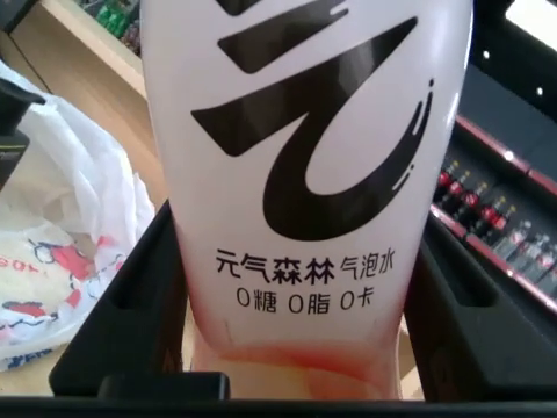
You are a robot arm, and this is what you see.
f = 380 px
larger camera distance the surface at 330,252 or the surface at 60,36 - The surface at 60,36.
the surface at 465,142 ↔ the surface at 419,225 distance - 2.416 m.
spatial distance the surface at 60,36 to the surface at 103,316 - 0.721 m.
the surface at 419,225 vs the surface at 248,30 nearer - The surface at 248,30.
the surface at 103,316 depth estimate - 0.074 m.
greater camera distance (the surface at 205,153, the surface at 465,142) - The surface at 465,142.
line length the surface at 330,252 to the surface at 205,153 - 0.029 m.
